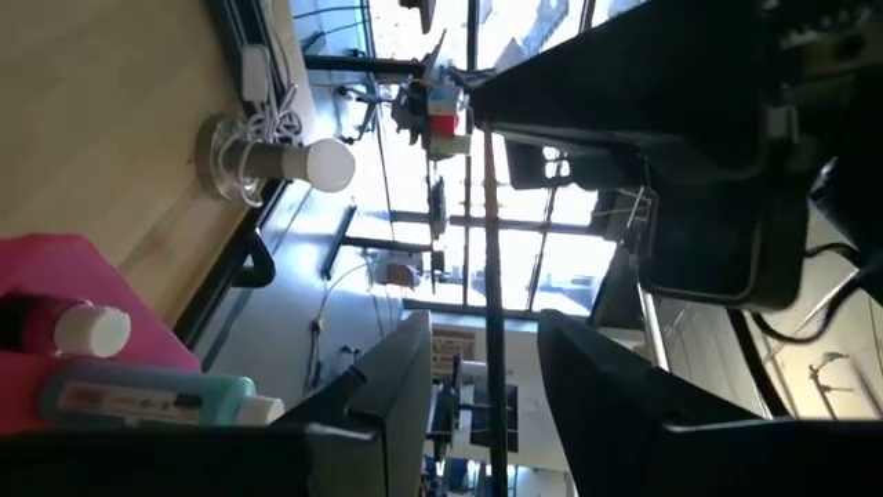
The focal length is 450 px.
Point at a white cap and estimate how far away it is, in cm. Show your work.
Location: (93, 326)
Endpoints: (89, 356), (95, 305)
Span in pixels = sqrt((95 - 89)^2 + (356 - 305)^2) = 51 px
Physical span ≈ 2.7 cm
Depth = focal length * physical span / span in pixels = 450 * 2.7 / 51 = 23.8 cm
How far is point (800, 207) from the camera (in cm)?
15.8
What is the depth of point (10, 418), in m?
0.291
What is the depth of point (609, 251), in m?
4.807
